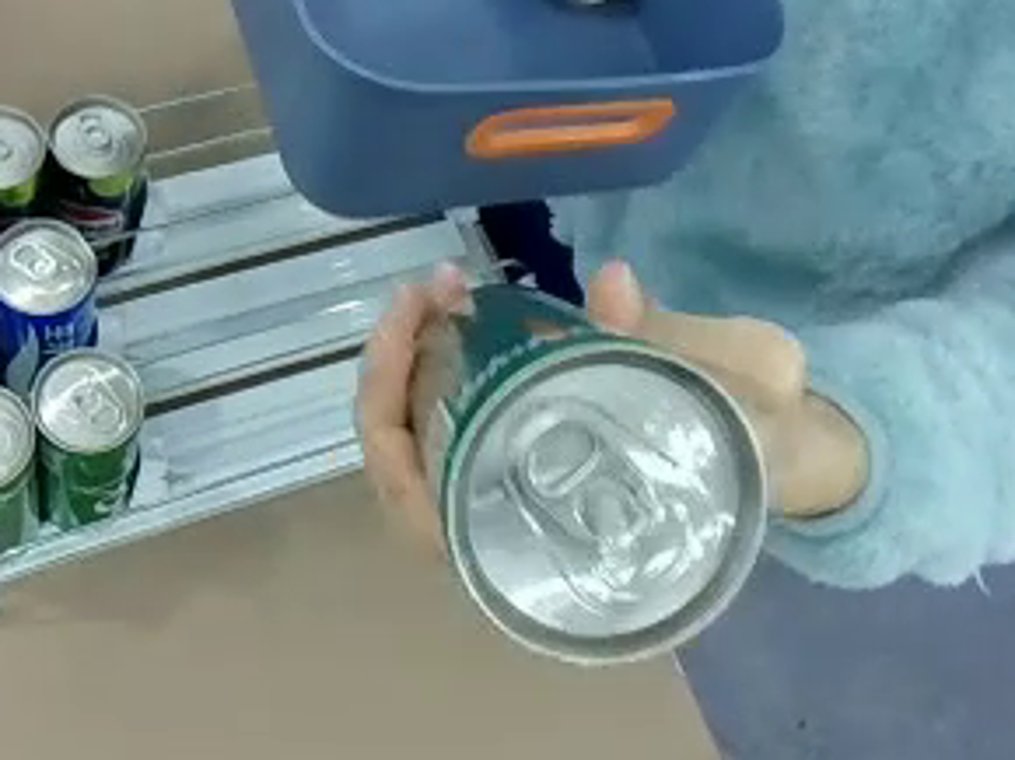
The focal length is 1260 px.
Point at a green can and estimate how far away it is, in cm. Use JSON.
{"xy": [92, 390], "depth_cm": 57.0}
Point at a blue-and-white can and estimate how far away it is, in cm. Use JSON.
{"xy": [43, 260], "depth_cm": 58.5}
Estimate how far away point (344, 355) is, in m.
0.752
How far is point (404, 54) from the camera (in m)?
0.524
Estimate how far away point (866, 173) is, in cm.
57.9
